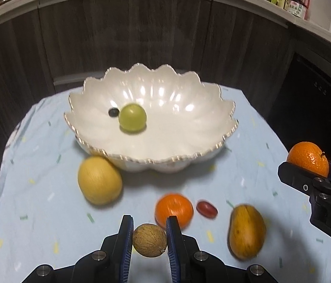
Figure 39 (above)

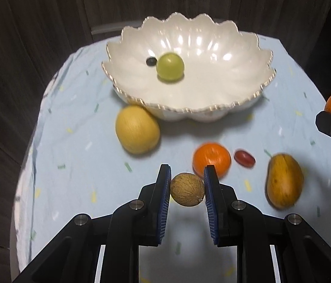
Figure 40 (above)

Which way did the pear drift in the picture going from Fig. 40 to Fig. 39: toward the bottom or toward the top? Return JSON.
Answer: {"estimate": "toward the bottom"}
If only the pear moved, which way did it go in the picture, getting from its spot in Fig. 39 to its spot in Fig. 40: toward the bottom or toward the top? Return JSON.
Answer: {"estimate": "toward the top"}
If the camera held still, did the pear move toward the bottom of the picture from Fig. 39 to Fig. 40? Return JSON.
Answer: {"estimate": "no"}
